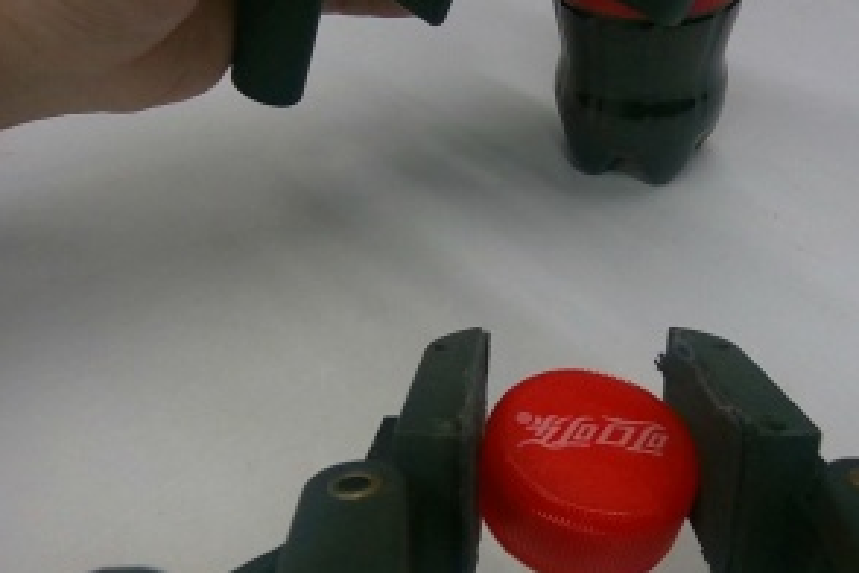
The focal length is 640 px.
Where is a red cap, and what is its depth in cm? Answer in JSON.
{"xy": [585, 445], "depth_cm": 7.4}
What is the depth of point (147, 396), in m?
0.20
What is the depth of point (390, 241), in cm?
23.1
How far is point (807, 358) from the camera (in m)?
0.19
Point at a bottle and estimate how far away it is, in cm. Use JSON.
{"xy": [641, 68], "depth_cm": 19.9}
